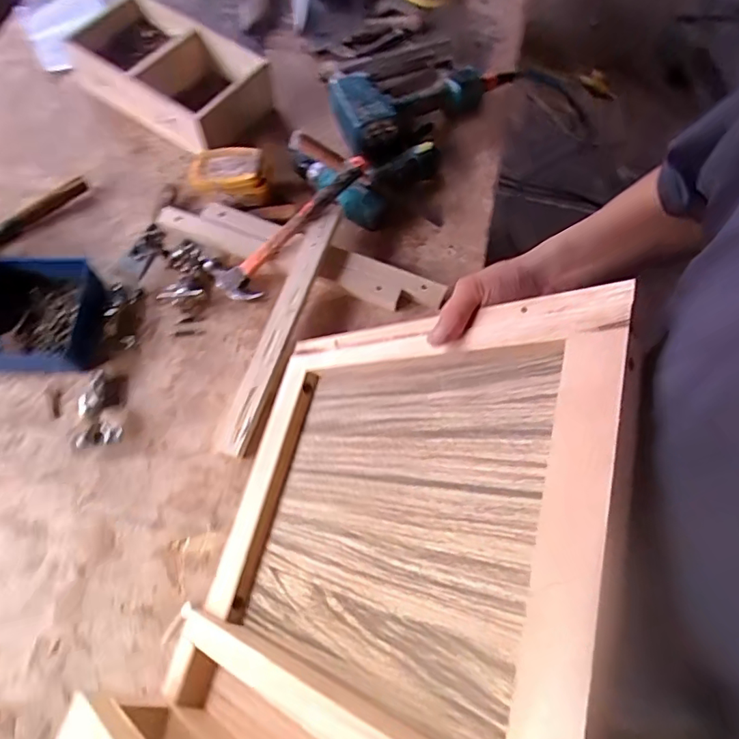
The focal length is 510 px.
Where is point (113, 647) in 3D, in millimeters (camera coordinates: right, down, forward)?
(-281, 305, 563)

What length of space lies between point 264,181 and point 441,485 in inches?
22.26

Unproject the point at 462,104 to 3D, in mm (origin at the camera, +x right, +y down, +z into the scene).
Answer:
(161, -458, 886)

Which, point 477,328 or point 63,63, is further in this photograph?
point 63,63

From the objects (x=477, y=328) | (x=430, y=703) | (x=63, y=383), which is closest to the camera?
(x=430, y=703)

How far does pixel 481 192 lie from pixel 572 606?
70.7 centimetres

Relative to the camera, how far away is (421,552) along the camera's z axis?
0.38 meters

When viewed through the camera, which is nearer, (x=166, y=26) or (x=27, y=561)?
(x=27, y=561)

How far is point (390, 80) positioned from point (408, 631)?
0.85 m

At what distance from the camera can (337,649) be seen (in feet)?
1.29

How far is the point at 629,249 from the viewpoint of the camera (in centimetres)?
42.6

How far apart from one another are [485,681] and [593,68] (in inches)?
92.75

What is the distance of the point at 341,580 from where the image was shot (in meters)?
0.42

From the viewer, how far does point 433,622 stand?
345mm

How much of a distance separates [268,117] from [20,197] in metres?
0.43

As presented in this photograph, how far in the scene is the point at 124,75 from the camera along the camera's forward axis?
82.1cm

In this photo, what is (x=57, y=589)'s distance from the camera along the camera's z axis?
586mm

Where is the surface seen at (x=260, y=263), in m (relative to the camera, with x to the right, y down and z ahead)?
(-0.156, -0.152, 0.738)

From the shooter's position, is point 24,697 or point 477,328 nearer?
point 477,328

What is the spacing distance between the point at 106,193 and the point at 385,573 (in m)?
0.75

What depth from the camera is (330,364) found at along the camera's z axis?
54.6cm

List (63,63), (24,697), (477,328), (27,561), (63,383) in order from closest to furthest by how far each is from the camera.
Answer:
1. (477,328)
2. (24,697)
3. (27,561)
4. (63,383)
5. (63,63)

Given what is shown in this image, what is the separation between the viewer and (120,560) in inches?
23.62
